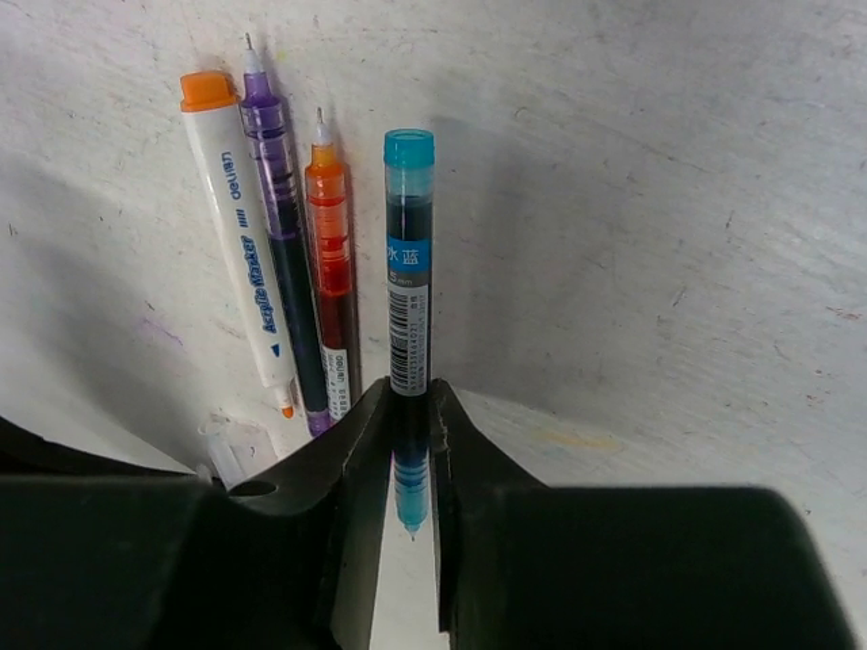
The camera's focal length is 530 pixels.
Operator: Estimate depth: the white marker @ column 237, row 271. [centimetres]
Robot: About 14.8 cm
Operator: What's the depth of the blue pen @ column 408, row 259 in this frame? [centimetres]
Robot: About 11.7 cm
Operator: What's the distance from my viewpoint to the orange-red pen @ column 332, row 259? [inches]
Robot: About 5.3 in
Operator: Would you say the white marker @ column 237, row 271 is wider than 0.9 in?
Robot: No
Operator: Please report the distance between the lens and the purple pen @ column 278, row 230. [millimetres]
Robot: About 138 mm
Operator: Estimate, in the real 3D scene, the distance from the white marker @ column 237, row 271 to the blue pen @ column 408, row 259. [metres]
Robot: About 0.058 m
